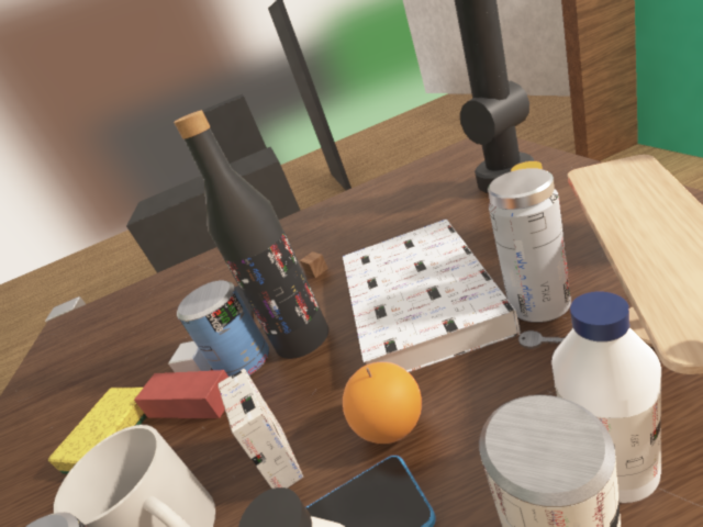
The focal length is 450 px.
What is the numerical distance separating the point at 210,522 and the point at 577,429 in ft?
1.07

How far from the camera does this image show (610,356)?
25.8cm

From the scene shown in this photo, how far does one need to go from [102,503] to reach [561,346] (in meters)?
0.40

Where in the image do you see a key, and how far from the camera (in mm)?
[536,339], 452 mm

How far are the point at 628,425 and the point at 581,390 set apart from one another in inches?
1.36

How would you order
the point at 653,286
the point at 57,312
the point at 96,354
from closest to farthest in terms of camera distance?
the point at 653,286 → the point at 96,354 → the point at 57,312

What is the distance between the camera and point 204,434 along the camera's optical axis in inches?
19.81

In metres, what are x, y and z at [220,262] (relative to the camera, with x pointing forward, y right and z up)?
(0.897, -0.262, 0.001)

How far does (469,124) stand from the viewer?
0.72 m

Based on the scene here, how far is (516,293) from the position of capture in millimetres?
463

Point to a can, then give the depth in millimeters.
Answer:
[223,328], 522 millimeters

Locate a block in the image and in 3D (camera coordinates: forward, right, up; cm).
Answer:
[182,395], at (51.7, -19.4, -15.2)

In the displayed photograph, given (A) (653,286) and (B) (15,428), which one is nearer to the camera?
(A) (653,286)

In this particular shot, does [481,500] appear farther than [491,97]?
No

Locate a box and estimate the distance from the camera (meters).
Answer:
[258, 430], 0.374 meters

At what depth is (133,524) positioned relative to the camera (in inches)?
13.38

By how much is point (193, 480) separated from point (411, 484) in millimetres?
193

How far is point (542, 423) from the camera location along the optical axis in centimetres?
24.4

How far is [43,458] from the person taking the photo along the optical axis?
56.4cm

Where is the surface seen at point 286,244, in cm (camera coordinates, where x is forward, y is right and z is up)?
(51.6, -7.5, 2.2)

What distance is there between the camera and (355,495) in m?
0.37
